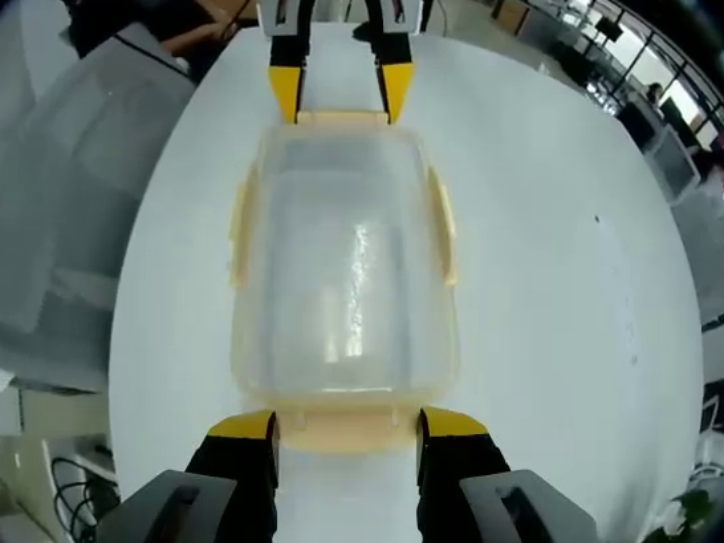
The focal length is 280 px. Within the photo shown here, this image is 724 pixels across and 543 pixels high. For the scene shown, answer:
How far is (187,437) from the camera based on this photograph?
0.16 m

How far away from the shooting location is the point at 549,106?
0.41 metres

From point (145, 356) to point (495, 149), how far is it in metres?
0.44

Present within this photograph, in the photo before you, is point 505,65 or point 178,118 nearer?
point 178,118

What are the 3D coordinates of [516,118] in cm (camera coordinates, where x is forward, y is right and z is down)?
(35.5, 25.3, -24.5)

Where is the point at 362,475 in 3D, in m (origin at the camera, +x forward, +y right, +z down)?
(0.168, 0.003, 0.151)

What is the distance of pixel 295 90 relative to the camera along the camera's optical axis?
15.5 centimetres

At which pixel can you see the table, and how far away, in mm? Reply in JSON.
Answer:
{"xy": [553, 284], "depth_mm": 249}

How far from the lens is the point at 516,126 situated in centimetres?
34.5

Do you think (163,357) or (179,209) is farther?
(179,209)

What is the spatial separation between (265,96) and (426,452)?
1.278 feet

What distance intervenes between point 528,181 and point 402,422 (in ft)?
1.07

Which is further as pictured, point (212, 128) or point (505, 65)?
point (505, 65)

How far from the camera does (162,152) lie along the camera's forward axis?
0.25 m

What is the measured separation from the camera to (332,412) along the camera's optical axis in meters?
0.11

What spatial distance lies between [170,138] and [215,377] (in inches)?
11.32

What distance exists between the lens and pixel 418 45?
413mm

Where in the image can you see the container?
(344, 276)

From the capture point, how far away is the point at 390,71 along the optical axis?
0.15 meters
